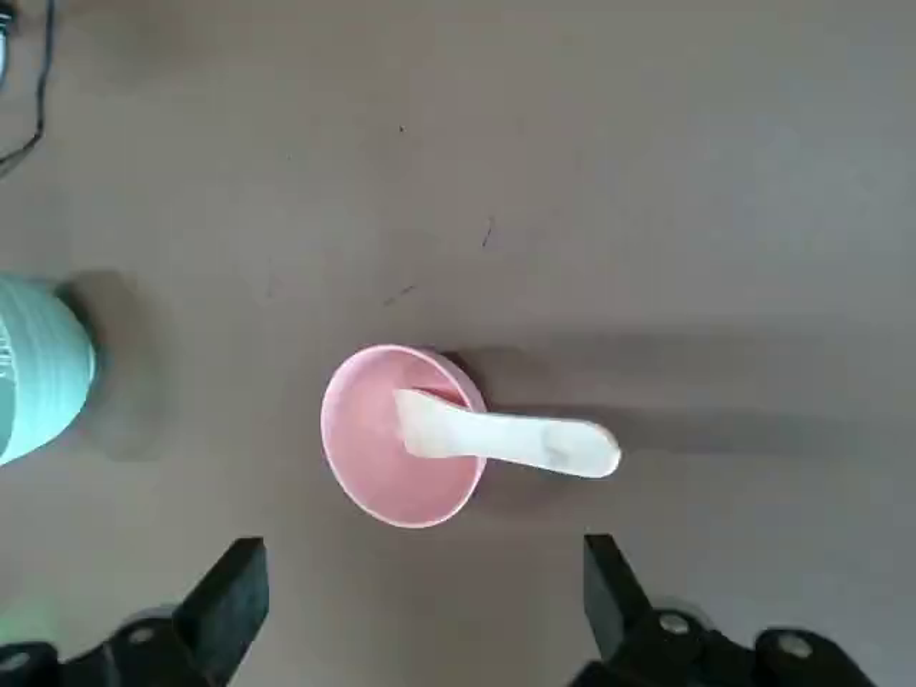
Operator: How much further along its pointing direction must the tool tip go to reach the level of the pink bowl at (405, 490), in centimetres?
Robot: About 22cm.
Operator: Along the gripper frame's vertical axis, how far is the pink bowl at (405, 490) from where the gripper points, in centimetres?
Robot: 7cm down.
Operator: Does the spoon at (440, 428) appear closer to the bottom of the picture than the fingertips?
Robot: No.
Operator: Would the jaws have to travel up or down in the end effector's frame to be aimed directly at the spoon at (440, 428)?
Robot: Down.
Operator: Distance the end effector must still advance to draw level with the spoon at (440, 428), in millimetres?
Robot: About 199mm.
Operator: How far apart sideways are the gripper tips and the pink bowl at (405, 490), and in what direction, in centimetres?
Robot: 3cm to the left.
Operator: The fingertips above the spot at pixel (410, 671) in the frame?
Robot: Yes.
